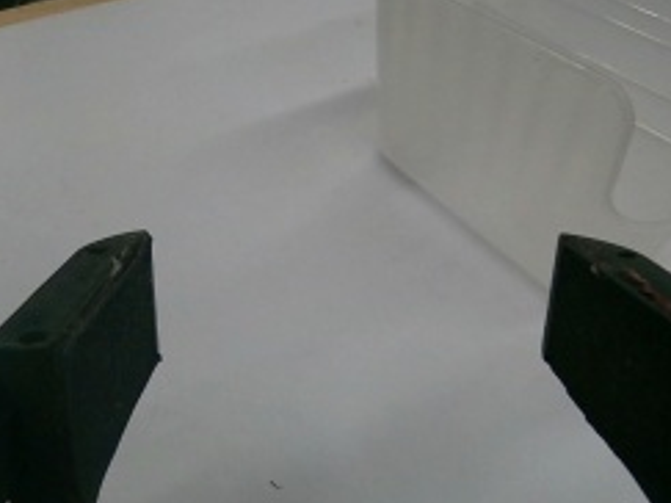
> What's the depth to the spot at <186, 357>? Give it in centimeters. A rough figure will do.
21 cm.
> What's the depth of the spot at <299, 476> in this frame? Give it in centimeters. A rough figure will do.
18 cm.
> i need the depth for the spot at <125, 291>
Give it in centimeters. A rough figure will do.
8 cm.
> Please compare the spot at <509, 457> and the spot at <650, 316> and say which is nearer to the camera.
The spot at <650, 316>.
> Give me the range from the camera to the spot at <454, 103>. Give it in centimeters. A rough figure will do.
22 cm.
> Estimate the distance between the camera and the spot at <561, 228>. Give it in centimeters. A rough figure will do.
21 cm.
